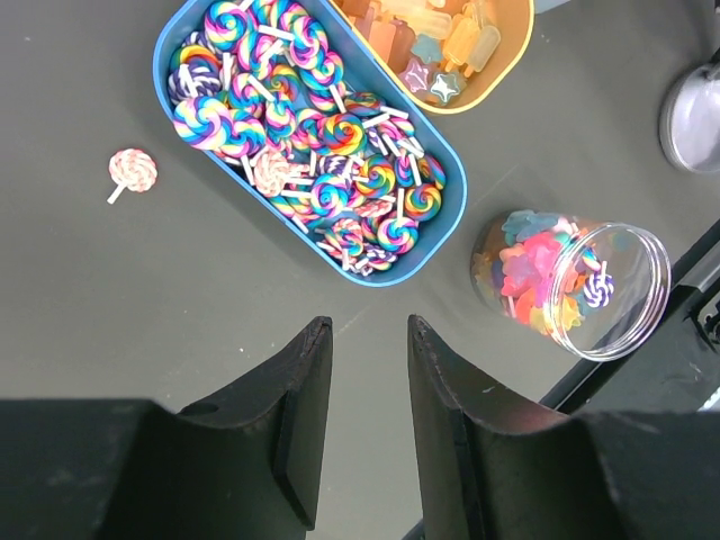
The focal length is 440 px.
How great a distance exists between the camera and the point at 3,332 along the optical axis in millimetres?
258

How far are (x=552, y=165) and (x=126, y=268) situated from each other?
1.023 ft

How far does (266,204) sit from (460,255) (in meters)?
0.16

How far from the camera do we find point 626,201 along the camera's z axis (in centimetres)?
36.8

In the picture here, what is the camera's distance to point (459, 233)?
330mm

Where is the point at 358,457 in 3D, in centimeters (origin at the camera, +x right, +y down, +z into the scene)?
(-0.6, 14.9, 34.9)

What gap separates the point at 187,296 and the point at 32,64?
0.15 metres

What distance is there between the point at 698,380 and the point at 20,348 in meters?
0.57

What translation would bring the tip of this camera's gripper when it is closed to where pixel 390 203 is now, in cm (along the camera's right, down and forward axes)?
(1.5, -6.3, 13.5)

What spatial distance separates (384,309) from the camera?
1.070ft

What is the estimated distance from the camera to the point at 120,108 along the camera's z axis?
250 mm

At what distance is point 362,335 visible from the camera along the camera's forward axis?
326 millimetres

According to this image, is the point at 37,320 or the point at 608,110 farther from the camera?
the point at 608,110

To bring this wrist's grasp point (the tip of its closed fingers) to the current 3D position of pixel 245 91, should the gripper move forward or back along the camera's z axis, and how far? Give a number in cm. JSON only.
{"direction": "forward", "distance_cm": 8.7}

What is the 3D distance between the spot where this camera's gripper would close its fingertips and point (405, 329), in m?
0.19

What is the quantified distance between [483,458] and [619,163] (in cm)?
38.1

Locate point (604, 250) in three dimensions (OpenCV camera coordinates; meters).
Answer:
(0.158, -0.014, 0.289)

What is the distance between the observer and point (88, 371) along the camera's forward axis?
0.28m

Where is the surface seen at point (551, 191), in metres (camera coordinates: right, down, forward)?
(0.146, -0.062, 0.345)

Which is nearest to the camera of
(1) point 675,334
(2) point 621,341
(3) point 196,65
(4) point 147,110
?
(3) point 196,65

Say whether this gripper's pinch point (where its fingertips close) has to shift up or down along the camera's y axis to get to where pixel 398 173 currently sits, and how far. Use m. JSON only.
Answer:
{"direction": "up", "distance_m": 0.081}

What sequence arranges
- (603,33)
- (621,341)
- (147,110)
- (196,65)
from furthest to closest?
(603,33), (621,341), (147,110), (196,65)

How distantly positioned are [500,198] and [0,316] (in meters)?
0.34

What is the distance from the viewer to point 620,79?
0.34 m

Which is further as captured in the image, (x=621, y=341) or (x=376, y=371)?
(x=376, y=371)

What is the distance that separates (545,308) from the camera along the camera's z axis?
272mm
